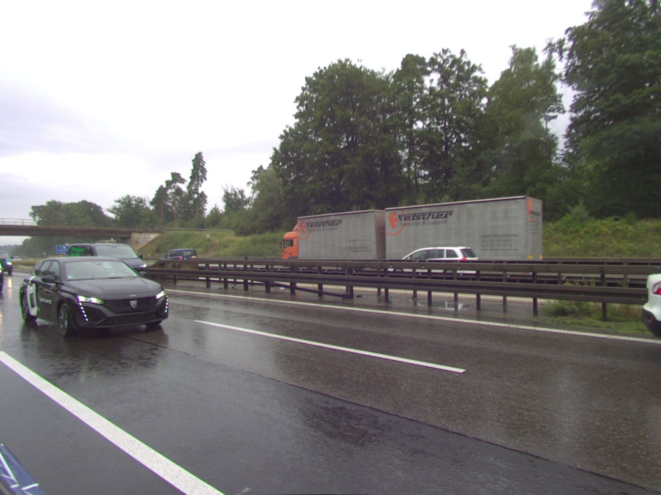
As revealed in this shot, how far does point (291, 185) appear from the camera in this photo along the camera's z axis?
61204 millimetres

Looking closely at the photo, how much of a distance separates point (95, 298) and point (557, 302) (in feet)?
33.0

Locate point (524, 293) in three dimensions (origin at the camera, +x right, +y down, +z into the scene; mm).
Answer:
(4277, 978, 9151)

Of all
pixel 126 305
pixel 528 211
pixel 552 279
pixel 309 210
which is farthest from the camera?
pixel 309 210

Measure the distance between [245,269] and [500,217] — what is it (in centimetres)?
1328

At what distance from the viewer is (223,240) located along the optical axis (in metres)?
66.1

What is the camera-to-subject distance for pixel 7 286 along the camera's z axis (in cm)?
2035

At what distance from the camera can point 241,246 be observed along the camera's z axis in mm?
59872

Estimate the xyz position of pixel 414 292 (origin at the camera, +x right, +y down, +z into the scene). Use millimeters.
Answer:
(2556, 1339, 12646)

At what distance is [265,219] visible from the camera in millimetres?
70156

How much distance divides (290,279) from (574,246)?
13569mm

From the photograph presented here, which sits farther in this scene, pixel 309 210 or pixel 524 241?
pixel 309 210

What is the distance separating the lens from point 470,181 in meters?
50.9

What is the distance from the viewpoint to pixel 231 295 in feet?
47.5

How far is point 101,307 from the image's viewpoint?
24.4 ft

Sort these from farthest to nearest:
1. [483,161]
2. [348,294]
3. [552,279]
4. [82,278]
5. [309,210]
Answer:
[309,210]
[483,161]
[348,294]
[552,279]
[82,278]

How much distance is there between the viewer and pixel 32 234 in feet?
230

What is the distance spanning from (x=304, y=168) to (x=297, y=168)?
2.98m

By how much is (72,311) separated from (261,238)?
50270mm

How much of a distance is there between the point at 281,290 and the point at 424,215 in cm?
1133

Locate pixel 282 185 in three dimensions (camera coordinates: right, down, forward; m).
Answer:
(-8.41, -10.68, 72.41)

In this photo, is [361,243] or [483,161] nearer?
[361,243]
